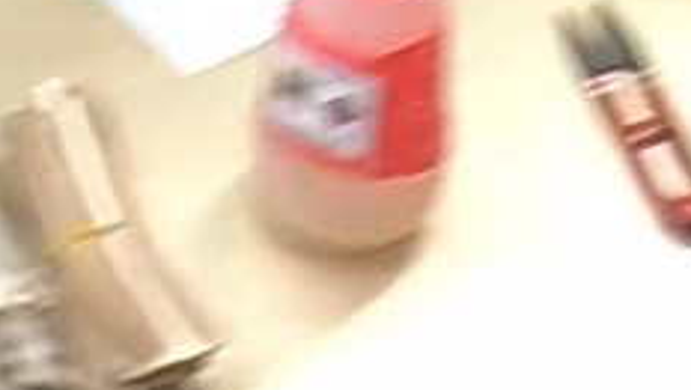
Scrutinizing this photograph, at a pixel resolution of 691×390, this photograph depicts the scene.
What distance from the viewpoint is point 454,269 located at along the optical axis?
0.57 m

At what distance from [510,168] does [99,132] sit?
5.77 inches

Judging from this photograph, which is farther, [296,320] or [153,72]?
[153,72]

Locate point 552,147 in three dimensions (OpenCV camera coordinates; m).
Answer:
(0.073, -0.017, 0.607)

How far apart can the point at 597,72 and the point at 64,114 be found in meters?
0.20

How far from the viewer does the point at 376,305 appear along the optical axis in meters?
0.56

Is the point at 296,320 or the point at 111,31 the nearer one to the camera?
the point at 296,320

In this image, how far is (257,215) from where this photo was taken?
568mm

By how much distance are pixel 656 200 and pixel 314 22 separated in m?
0.15

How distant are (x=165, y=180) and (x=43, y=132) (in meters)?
0.05

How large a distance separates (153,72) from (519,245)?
0.15 meters

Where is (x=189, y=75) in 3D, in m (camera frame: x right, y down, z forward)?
(-0.058, -0.044, 0.621)

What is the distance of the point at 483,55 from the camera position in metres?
0.65

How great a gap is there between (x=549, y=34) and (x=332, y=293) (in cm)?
15.6

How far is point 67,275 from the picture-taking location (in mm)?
518

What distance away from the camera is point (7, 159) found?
54.6cm

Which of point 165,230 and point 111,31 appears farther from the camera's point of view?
point 111,31

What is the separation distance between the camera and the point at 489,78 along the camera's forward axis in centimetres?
63.5

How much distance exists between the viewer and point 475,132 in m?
0.61

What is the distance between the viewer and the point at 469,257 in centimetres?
57.4

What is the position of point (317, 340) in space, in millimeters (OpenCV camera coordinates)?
(-9, 47, 545)
